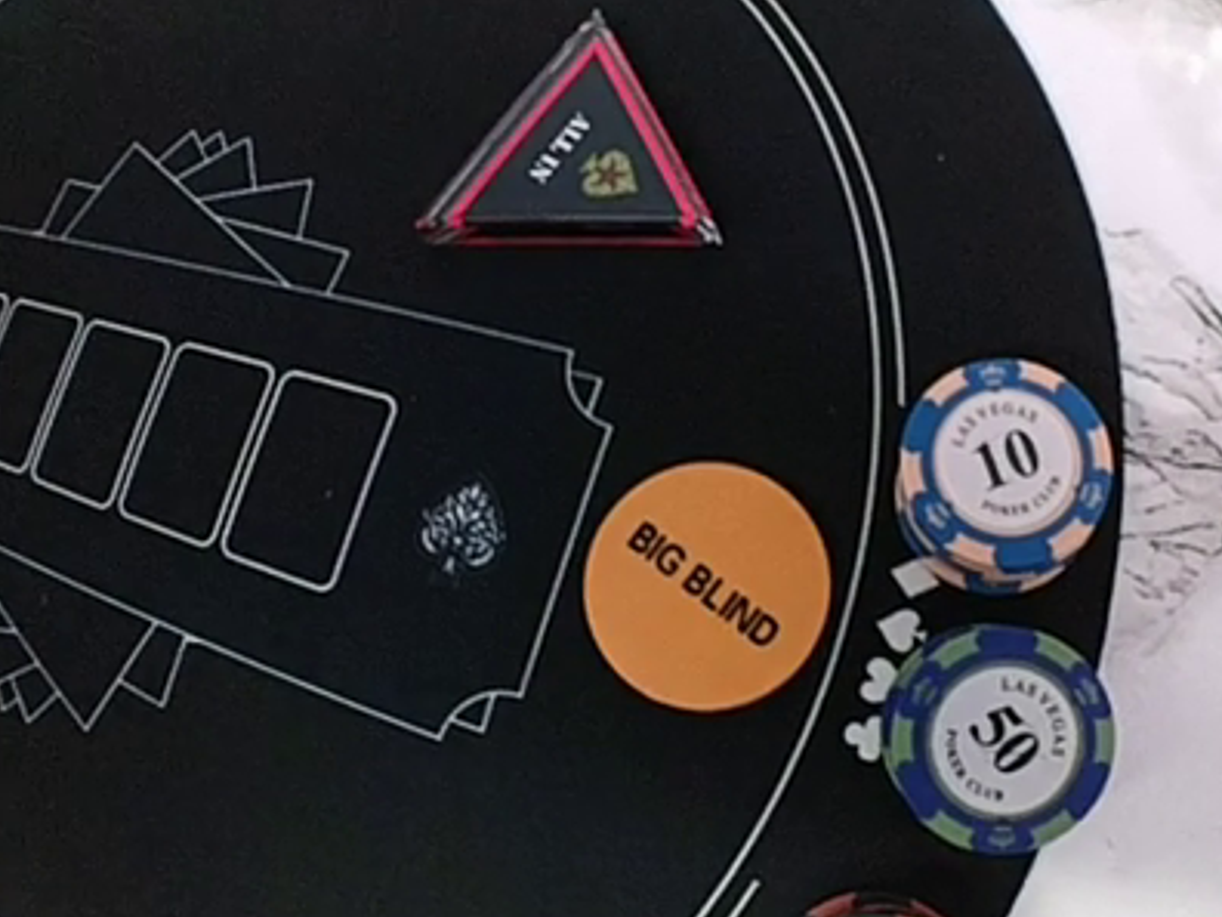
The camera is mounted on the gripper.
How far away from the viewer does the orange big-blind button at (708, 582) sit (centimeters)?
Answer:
Its depth is about 21 cm.
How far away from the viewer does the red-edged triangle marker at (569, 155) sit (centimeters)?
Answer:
Its depth is about 23 cm.
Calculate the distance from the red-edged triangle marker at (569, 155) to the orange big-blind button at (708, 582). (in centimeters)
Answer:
That's roughly 10 cm.
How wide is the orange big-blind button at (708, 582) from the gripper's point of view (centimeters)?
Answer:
About 5 cm across.
